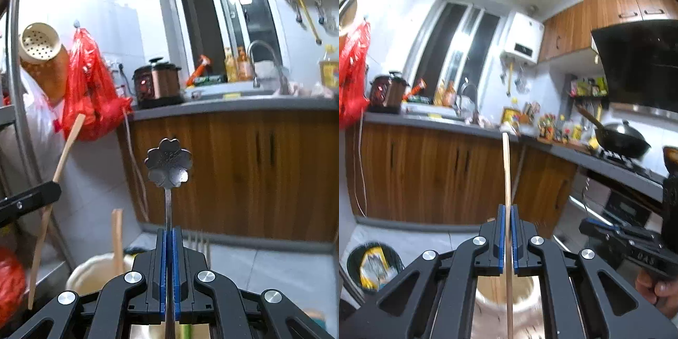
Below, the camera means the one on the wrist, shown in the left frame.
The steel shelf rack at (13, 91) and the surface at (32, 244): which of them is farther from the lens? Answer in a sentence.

The surface at (32, 244) is more distant.

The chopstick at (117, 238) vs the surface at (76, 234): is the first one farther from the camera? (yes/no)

No.

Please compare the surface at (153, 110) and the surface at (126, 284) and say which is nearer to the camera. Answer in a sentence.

Pretty sure it's the surface at (126, 284).

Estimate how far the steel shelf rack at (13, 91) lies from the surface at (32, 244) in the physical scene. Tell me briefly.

Just about 0.507 metres.

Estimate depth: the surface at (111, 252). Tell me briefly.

1.179 metres, roughly.

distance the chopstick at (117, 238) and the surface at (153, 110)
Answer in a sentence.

I get 0.907 metres.

